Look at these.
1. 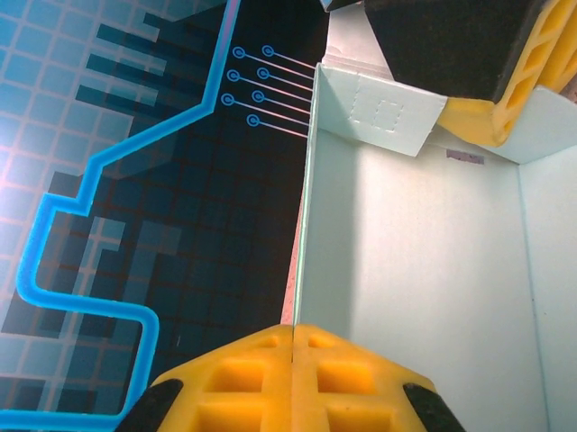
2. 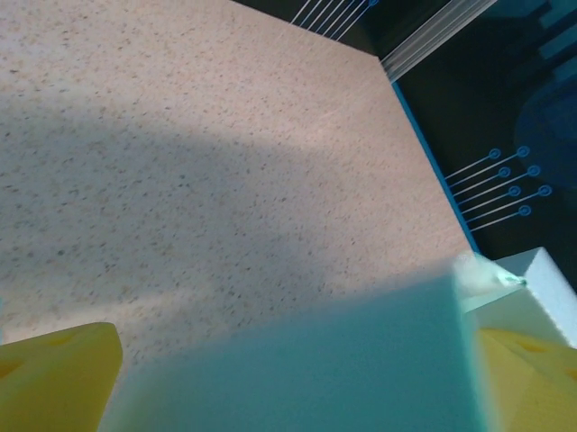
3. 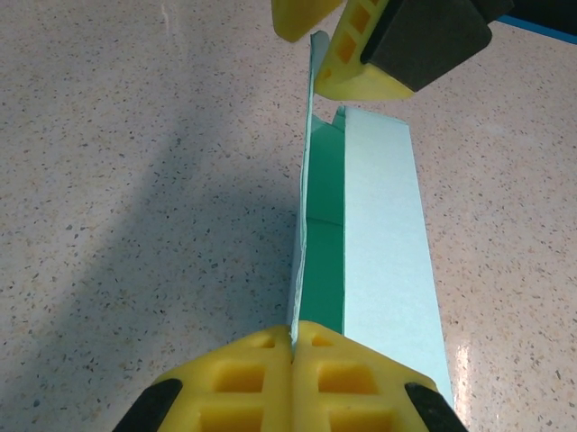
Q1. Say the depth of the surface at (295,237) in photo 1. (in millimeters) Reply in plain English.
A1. The range from the camera to the surface at (295,237) in photo 1 is 464 mm.

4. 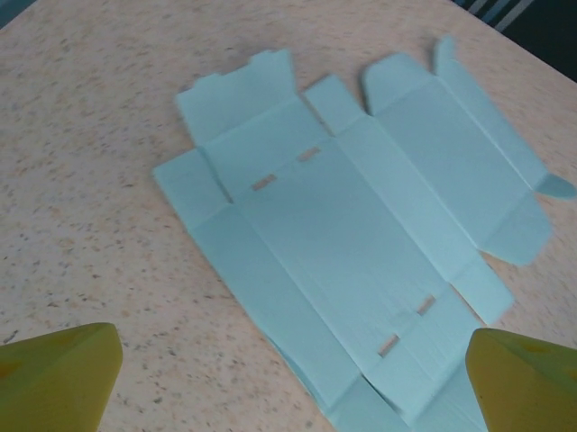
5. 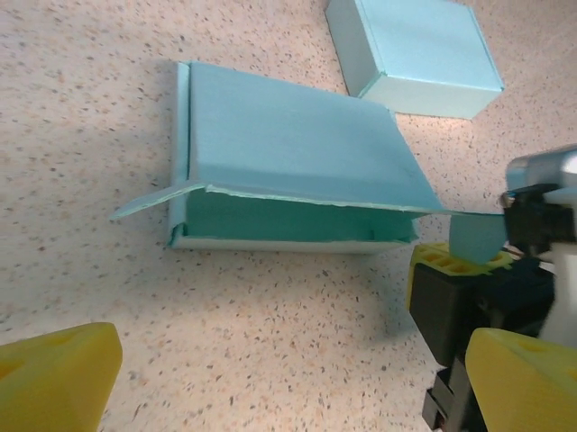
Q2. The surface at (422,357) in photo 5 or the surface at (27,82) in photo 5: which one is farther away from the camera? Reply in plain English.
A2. Of the pair the surface at (422,357) in photo 5 and the surface at (27,82) in photo 5, the one farther out is the surface at (422,357) in photo 5.

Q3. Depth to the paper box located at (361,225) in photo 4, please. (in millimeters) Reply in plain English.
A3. Seen from the camera, the paper box located at (361,225) in photo 4 lies at a depth of 270 mm.

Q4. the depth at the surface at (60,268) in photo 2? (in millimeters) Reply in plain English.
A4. The z-distance from the camera to the surface at (60,268) in photo 2 is 214 mm.

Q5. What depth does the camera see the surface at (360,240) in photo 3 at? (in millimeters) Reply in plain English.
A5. The camera is separated from the surface at (360,240) in photo 3 by 140 mm.

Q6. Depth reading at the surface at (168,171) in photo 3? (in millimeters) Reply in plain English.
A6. The surface at (168,171) in photo 3 appears at a camera distance of 281 mm.

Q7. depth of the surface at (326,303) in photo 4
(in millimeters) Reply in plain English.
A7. Along the camera's viewing axis, the surface at (326,303) in photo 4 is 243 mm out.

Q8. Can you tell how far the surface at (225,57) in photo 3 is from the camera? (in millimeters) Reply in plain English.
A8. Seen from the camera, the surface at (225,57) in photo 3 lies at a depth of 370 mm.

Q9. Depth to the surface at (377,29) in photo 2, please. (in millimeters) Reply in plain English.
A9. Looking through the camera, the surface at (377,29) in photo 2 is about 616 mm away.

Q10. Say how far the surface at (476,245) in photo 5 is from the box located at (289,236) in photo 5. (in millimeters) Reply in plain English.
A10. Straight-line distance, the surface at (476,245) in photo 5 to the box located at (289,236) in photo 5: 107 mm.

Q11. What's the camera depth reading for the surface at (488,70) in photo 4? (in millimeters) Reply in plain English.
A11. The range from the camera to the surface at (488,70) in photo 4 is 371 mm.

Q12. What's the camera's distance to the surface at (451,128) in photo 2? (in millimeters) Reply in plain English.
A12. Looking through the camera, the surface at (451,128) in photo 2 is about 664 mm away.

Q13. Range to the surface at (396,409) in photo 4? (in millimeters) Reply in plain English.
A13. The estimated depth of the surface at (396,409) in photo 4 from the camera is 233 mm.

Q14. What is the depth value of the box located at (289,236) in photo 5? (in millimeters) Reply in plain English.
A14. The box located at (289,236) in photo 5 appears at a camera distance of 225 mm.

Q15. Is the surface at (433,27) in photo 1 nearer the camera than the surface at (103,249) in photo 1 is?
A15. Yes.

